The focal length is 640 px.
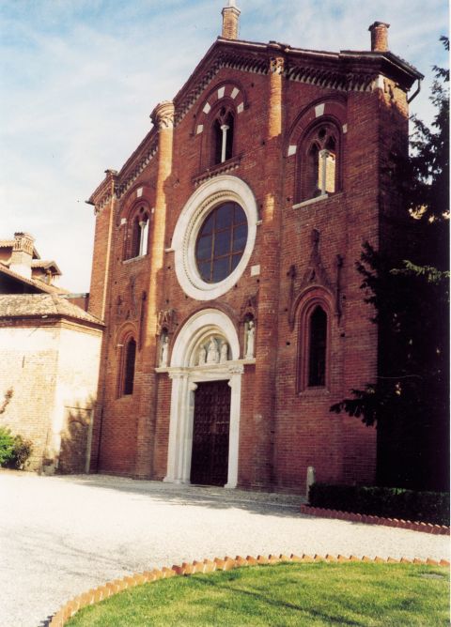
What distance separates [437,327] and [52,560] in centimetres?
663

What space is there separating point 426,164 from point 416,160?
19cm

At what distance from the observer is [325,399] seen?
589 inches

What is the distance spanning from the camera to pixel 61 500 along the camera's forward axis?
42.0 ft

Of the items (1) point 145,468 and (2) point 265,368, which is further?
(1) point 145,468

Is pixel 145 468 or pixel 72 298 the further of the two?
pixel 72 298

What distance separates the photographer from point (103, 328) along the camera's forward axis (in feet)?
72.7

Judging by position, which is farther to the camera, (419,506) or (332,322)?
(332,322)

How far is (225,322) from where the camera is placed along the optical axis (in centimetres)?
1805

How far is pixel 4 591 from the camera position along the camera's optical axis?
575cm

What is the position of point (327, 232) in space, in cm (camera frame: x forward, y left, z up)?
(1593, -252, 201)

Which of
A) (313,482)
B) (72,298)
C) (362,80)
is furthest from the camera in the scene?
(72,298)

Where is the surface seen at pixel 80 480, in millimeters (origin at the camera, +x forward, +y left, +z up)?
(18406, 4151, -4769)

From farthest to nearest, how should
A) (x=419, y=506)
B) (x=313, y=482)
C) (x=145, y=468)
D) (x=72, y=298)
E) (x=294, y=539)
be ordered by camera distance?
(x=72, y=298)
(x=145, y=468)
(x=313, y=482)
(x=419, y=506)
(x=294, y=539)

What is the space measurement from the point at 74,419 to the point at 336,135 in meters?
11.9

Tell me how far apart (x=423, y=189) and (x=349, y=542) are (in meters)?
6.33

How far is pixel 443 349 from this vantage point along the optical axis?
33.8ft

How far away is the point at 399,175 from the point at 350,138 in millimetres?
4173

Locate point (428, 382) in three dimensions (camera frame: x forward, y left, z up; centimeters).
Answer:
(1011, -319, -108)

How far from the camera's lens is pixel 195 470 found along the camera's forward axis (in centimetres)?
1844

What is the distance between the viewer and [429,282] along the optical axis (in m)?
10.2

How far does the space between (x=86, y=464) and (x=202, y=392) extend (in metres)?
5.11

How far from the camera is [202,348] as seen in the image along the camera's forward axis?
1919 cm
